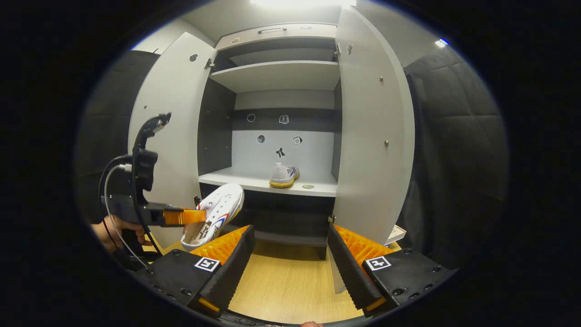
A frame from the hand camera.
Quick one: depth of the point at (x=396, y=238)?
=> 42.9 centimeters or so.
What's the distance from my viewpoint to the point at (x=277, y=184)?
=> Around 39.5 centimeters.
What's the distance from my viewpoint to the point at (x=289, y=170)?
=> Looks like 41.8 centimeters.
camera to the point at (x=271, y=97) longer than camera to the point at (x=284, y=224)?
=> Yes.
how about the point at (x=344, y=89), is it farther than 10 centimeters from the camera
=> Yes.
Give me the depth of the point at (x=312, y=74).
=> It's roughly 42.7 centimeters from the lens.
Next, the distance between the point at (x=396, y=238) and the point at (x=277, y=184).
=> The distance is about 56.8 centimeters.
